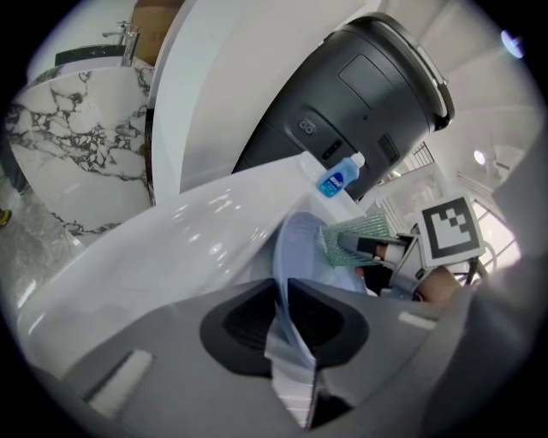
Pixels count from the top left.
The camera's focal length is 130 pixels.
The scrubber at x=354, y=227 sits 7.4 inches from the camera.
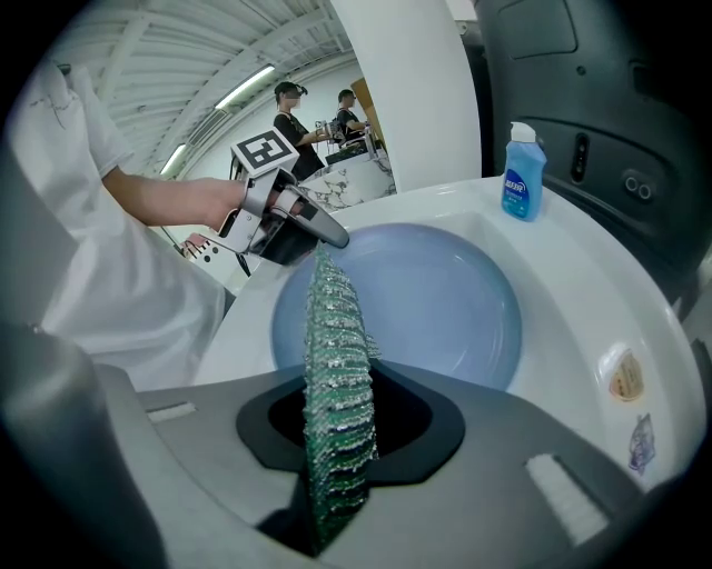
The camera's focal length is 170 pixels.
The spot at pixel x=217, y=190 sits 5.9 inches from the camera.
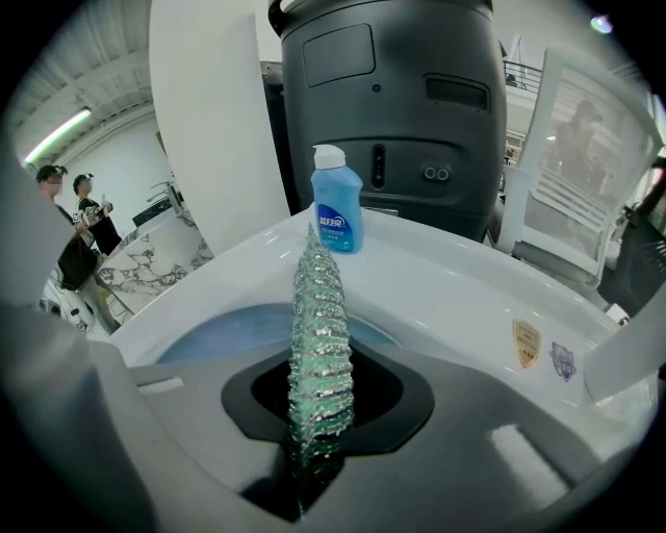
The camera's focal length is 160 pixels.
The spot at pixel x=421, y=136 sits 8.7 inches from the camera.
